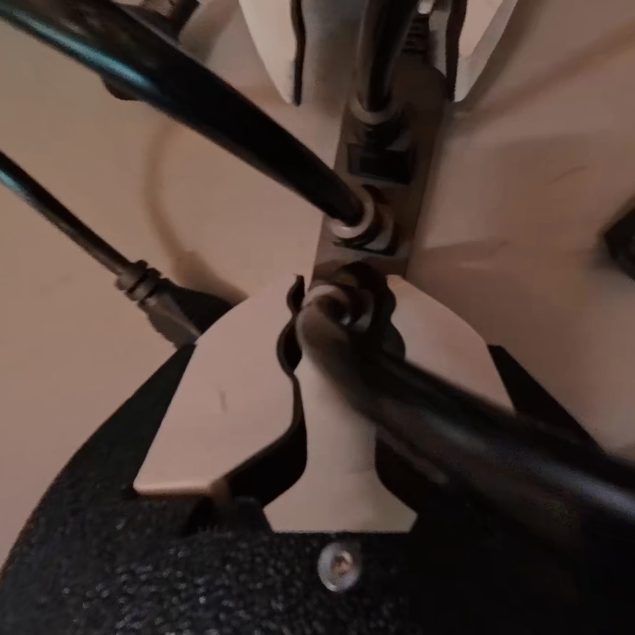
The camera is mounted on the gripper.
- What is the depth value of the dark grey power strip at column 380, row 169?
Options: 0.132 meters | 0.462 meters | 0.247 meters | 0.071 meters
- 0.132 meters
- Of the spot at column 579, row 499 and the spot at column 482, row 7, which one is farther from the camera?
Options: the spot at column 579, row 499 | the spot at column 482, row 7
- the spot at column 482, row 7
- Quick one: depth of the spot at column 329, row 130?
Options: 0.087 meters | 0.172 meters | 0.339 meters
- 0.172 meters
